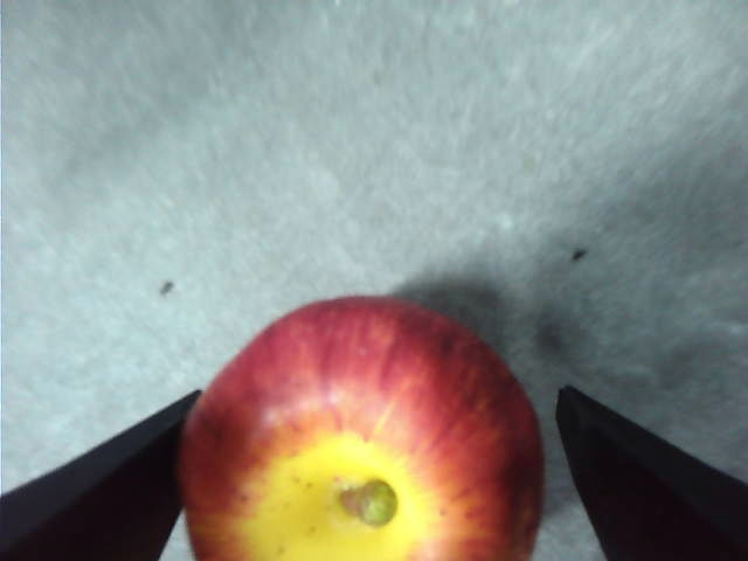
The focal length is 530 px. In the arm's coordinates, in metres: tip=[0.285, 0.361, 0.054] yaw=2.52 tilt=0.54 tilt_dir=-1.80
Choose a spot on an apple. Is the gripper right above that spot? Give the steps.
Apple: at (364, 434)
Spot straight below the gripper: (387, 405)
Error right in the picture ≈ 0.005 m, after correcting for the viewing angle (in raw pixels, the point is left of the landing spot)
Error up in the picture ≈ 0.000 m
Picture right, in the arm's axes = (cos(yaw), sin(yaw)) = (cos(2.52), sin(2.52)) = (-0.813, 0.582)
Picture up, in the arm's axes = (-sin(yaw), cos(yaw)) = (-0.582, -0.813)
Move = error right * picture right + error up * picture up = 0.005 * (-0.813, 0.582) + 0.000 * (-0.582, -0.813) = (-0.004, 0.003) m
Target = tip + move = (0.285, 0.361) + (-0.004, 0.003) = (0.281, 0.364) m
Length of the move = sqrt((-0.004)^2 + 0.003^2) = 0.005 m
Lined up (within 0.02 m)? 0.005 < 0.02, so yes
